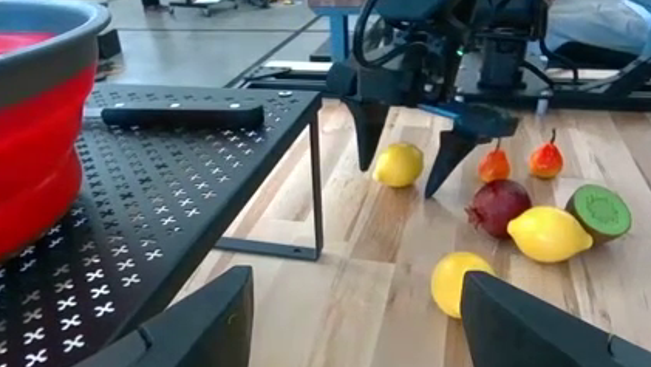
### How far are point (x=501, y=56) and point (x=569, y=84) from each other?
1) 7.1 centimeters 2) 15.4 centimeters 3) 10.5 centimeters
3

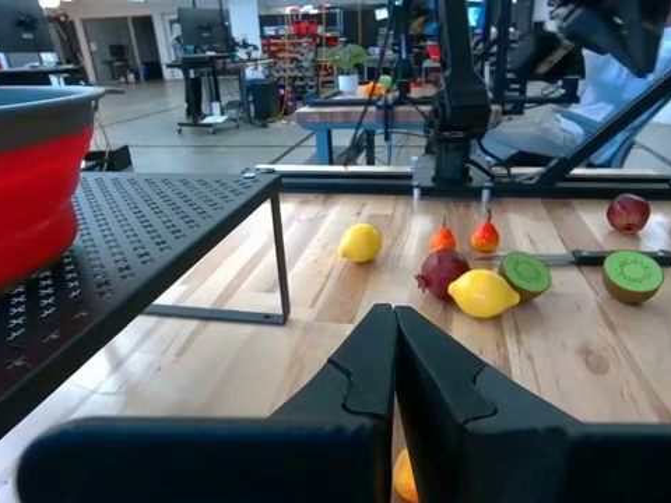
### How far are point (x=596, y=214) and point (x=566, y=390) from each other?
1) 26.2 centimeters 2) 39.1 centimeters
2

